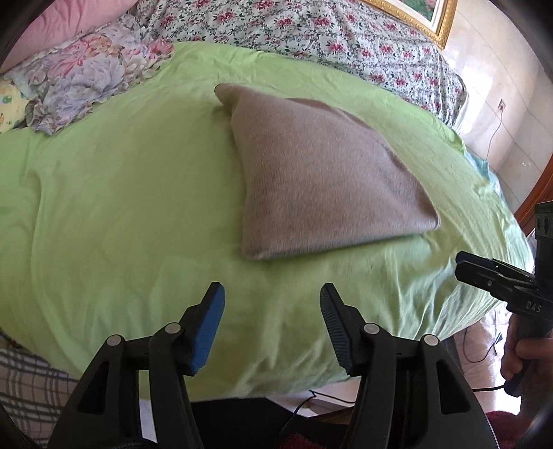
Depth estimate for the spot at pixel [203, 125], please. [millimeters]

266 mm

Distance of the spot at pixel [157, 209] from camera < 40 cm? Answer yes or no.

Yes

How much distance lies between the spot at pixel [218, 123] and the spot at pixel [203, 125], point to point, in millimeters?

22 mm

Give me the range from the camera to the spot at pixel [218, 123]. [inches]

10.9 in

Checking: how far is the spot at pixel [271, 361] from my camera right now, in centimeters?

13.4 cm

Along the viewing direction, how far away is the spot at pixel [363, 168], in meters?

0.195 m

